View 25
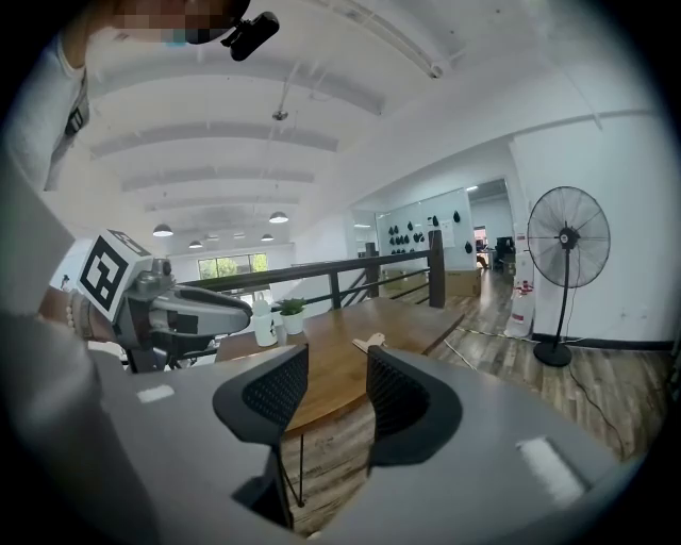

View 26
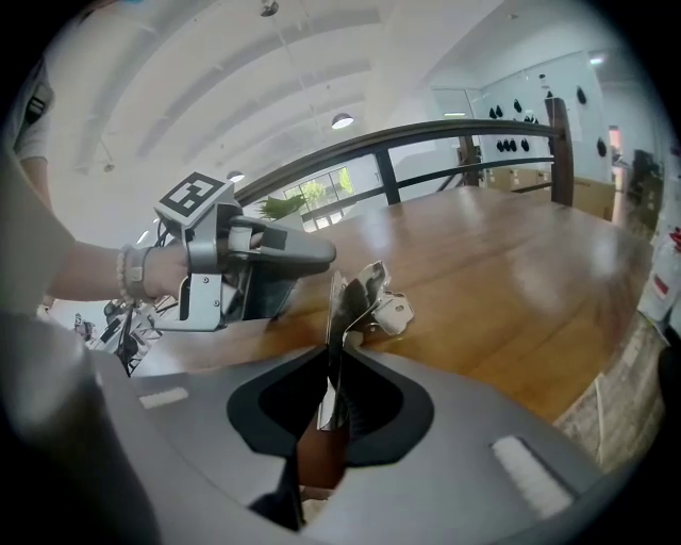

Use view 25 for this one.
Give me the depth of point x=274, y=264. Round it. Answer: 6.0m
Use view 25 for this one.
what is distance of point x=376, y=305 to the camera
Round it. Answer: 1.0m
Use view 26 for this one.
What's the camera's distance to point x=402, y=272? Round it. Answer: 0.2m
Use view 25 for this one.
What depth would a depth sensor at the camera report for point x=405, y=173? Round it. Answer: 2.1m
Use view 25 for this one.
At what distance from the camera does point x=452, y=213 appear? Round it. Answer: 3.1m
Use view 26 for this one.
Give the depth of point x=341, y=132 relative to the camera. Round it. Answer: 4.8m
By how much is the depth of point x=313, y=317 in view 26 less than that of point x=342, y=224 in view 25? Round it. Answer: 3.8m
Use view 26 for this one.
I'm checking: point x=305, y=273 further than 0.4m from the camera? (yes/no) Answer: no
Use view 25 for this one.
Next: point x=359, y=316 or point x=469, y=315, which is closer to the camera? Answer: point x=359, y=316
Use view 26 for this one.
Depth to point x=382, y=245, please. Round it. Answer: 0.3m
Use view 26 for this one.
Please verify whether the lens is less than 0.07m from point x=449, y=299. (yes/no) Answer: no
